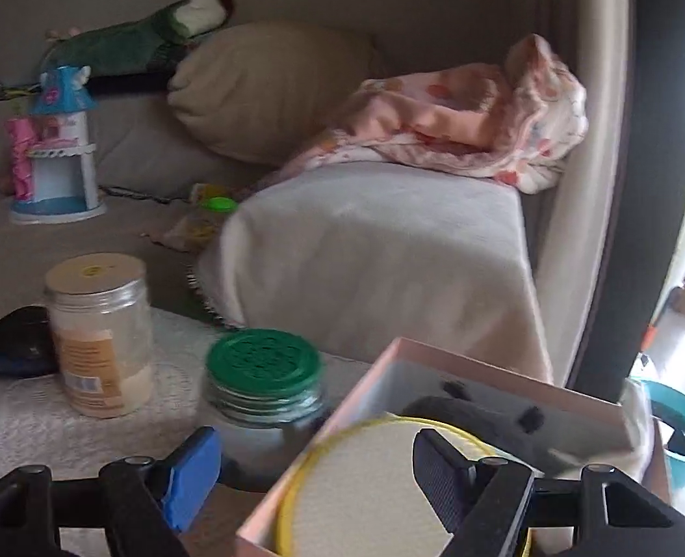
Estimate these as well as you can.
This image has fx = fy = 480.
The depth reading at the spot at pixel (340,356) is 41.2 centimetres.
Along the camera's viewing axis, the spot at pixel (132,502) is 7.0 centimetres out.
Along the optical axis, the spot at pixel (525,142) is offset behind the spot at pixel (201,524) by 29.0 centimetres.
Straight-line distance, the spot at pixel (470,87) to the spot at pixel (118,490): 66.1 centimetres.
